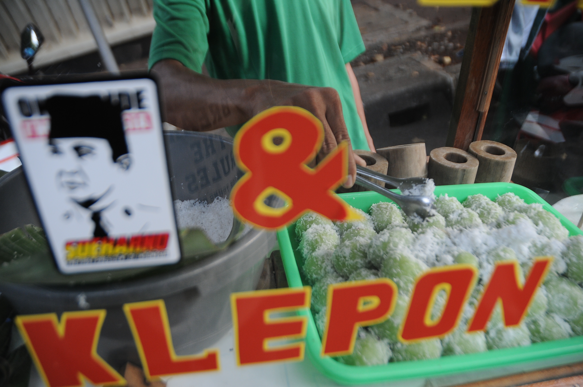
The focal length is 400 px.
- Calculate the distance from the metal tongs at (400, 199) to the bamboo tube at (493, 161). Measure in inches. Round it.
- The straight-line distance between the metal tongs at (400, 199) and the bamboo tube at (493, 161) is 6 in.
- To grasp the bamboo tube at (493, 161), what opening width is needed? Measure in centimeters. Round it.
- The bamboo tube at (493, 161) is roughly 6 cm across.
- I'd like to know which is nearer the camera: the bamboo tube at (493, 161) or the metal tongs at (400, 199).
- Between the bamboo tube at (493, 161) and the metal tongs at (400, 199), the lens is nearest to the metal tongs.
